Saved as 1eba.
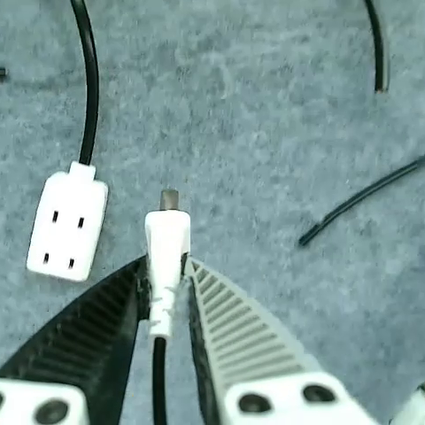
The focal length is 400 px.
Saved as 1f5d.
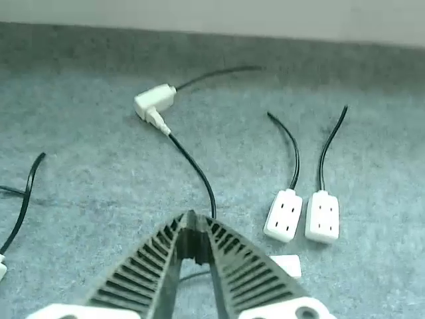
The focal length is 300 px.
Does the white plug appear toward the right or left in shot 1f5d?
right
